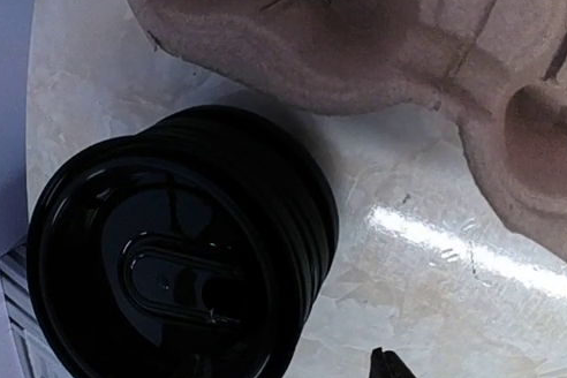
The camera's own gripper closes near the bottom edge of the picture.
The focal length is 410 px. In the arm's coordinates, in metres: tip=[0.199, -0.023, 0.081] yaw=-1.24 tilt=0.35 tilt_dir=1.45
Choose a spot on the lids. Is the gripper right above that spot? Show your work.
Lids: pixel (181, 279)
Where the gripper would land: (298, 353)
Error right in the image ≈ -0.040 m
Error up in the image ≈ 0.010 m
Image right, in the arm's axes = (cos(yaw), sin(yaw)) = (cos(-1.24), sin(-1.24)) = (0.325, -0.946)
Image up, in the arm's axes = (-sin(yaw), cos(yaw)) = (0.946, 0.325)
Move = error right · image right + error up · image up = -0.040 · (0.325, -0.946) + 0.010 · (0.946, 0.325) = (-0.004, 0.041) m
Goal = tip + move = (0.199, -0.023) + (-0.004, 0.041) = (0.195, 0.018) m
Distance to move = √((-0.004)² + 0.041²) = 0.041 m
Lined up (within 0.02 m)? 0.041 ≥ 0.02, so no
